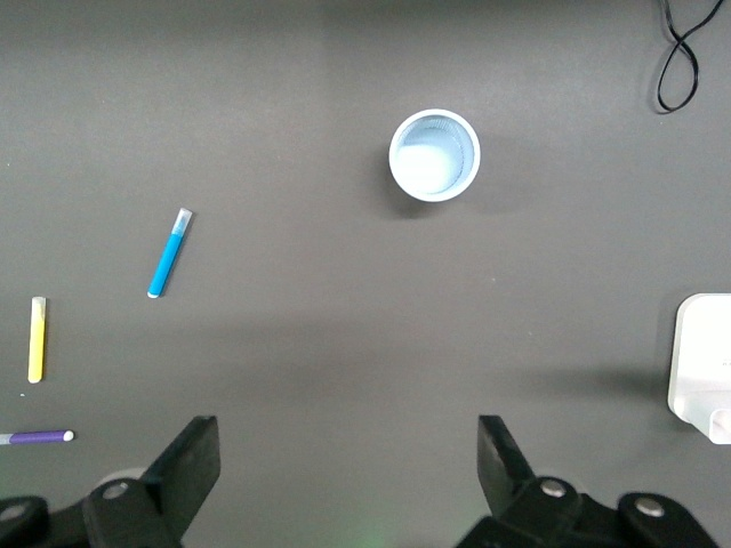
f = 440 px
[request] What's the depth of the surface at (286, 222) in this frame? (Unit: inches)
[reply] 22.5
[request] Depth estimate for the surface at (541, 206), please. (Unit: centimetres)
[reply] 53.6
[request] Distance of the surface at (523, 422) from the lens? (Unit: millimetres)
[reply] 597
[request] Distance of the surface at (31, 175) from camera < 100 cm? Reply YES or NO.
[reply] YES
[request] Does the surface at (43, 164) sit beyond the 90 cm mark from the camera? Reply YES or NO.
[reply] NO
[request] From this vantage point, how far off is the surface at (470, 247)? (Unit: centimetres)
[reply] 55.5
